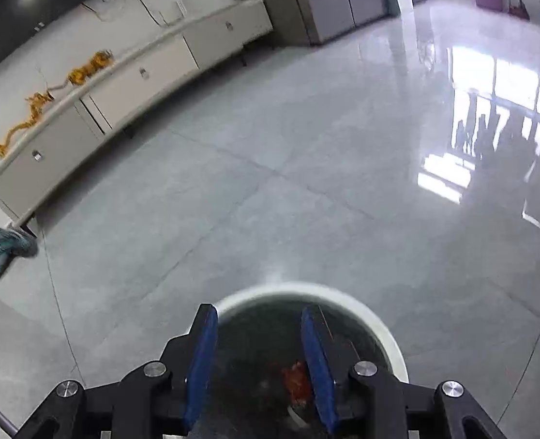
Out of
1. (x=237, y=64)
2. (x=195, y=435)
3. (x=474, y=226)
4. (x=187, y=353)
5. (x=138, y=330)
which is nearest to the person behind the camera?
(x=187, y=353)

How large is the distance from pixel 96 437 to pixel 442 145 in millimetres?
957

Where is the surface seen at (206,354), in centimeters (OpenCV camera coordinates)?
(-2.1, 4.5, 9.2)

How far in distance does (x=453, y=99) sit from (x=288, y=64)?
35.07 inches

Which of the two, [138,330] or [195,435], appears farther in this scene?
[138,330]

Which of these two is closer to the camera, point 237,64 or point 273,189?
point 273,189

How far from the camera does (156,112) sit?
1544 mm

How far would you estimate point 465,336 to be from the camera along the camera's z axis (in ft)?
1.434

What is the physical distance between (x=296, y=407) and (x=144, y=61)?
1.493 meters

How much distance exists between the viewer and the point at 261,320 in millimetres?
344

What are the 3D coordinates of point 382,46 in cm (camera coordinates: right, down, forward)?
(63.1, -96.7, 137.0)

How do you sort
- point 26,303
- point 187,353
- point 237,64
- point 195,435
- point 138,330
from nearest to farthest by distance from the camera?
1. point 187,353
2. point 195,435
3. point 138,330
4. point 26,303
5. point 237,64

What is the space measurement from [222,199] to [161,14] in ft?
4.443

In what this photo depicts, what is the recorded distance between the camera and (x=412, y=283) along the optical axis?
54.3 cm

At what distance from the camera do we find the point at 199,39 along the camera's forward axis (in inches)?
52.99

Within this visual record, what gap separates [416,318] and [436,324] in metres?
0.042

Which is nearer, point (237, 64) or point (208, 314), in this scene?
point (208, 314)

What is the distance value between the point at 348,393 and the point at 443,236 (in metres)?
0.634

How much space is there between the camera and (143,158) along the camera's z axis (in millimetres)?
1222

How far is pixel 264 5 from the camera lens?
1.494 meters

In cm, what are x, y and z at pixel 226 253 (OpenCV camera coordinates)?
(-10.7, 8.5, 72.9)

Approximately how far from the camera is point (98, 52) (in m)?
1.145

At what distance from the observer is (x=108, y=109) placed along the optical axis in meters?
1.199
